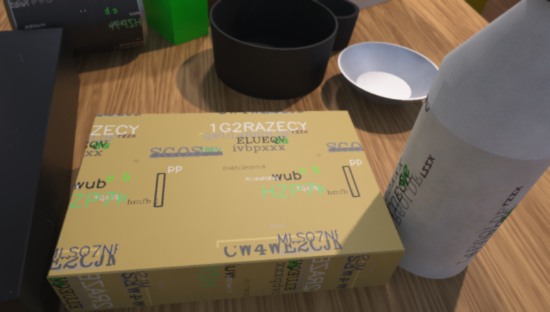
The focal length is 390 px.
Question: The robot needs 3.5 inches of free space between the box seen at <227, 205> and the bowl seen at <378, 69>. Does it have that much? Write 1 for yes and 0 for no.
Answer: 0

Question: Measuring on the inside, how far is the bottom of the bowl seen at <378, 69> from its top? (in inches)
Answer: 0.8 inches

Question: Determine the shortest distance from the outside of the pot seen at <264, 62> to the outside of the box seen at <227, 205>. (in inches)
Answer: 2.5 inches

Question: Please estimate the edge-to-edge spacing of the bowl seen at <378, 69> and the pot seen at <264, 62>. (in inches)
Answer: 0.3 inches

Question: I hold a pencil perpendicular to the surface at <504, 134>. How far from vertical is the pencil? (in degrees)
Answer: 90 degrees

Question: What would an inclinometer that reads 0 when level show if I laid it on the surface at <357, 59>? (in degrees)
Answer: 43 degrees

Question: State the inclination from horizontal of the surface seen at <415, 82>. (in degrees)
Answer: 40 degrees

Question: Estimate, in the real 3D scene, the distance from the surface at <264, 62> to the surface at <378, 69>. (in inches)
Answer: 5.3 inches

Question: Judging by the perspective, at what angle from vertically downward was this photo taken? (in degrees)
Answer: 46 degrees

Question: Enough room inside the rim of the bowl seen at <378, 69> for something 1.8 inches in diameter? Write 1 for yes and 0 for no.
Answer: 1

